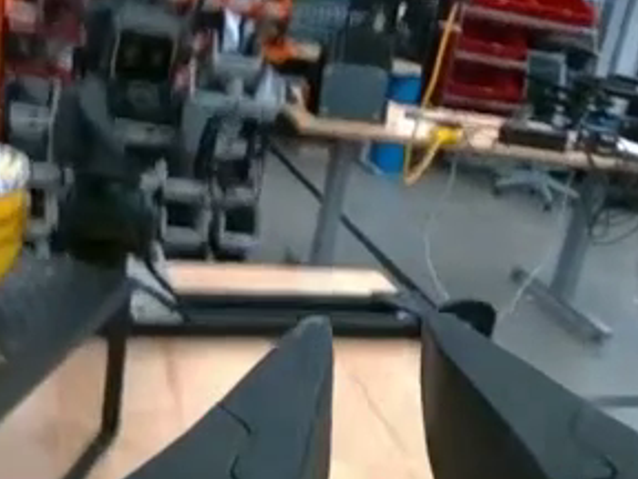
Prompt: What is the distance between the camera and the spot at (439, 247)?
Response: 12.1 feet

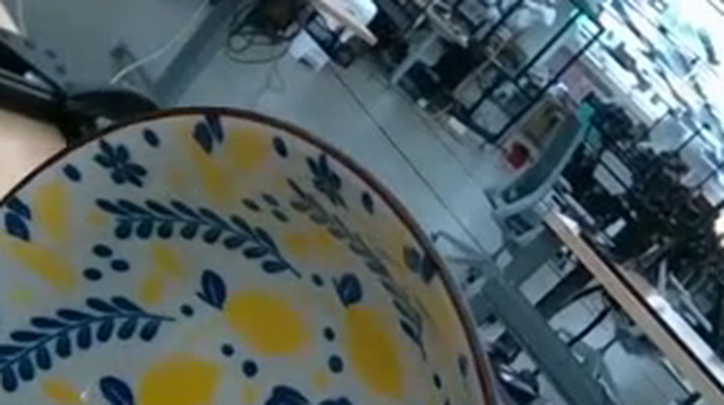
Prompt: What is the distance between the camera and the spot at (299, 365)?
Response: 0.5 feet

